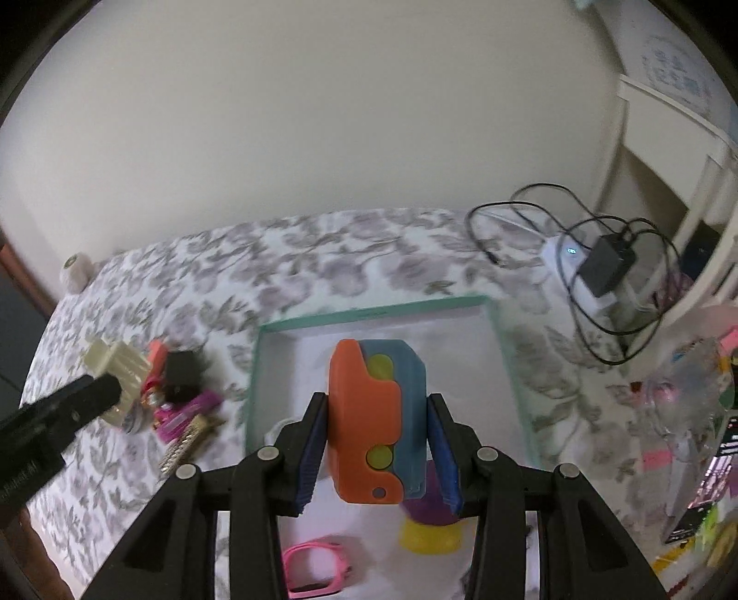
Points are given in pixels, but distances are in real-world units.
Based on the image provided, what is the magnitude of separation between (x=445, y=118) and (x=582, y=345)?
346mm

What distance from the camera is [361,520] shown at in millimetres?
190

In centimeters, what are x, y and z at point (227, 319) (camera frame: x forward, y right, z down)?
(32.0, -18.2, -0.7)

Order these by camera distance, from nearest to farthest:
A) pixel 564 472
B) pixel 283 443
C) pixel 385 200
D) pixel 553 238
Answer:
pixel 564 472 < pixel 283 443 < pixel 553 238 < pixel 385 200

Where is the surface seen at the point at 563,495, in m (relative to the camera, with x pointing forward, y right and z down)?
(0.056, 0.053, 0.048)

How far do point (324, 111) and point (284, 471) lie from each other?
42.2 cm

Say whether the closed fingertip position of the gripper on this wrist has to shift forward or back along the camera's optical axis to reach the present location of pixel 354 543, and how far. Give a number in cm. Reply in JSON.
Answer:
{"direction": "forward", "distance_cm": 5.0}

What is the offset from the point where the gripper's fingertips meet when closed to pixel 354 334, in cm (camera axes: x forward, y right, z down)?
(15.8, -2.1, -2.7)

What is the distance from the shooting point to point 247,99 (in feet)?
0.94

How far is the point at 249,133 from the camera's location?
332mm

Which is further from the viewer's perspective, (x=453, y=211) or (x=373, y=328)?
(x=453, y=211)

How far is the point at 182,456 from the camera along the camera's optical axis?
0.706 ft

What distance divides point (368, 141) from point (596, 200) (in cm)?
40.1

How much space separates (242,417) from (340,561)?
0.539 ft

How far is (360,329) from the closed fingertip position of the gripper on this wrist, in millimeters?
162

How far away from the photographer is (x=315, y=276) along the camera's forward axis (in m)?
0.34

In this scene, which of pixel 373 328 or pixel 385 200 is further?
pixel 385 200

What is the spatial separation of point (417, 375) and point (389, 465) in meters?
0.04

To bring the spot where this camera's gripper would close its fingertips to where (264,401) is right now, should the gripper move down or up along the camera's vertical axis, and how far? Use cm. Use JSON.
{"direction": "down", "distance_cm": 3.7}

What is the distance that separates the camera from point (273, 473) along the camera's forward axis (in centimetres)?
7.3

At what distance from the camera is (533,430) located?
0.705ft

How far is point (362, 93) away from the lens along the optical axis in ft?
0.96

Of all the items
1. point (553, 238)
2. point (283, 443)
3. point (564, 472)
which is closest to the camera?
point (564, 472)

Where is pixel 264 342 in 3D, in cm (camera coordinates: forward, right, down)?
(27.4, -11.1, 1.7)

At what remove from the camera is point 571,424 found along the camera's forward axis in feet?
0.69

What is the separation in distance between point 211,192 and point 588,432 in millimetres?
642

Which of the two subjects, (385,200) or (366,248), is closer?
(366,248)
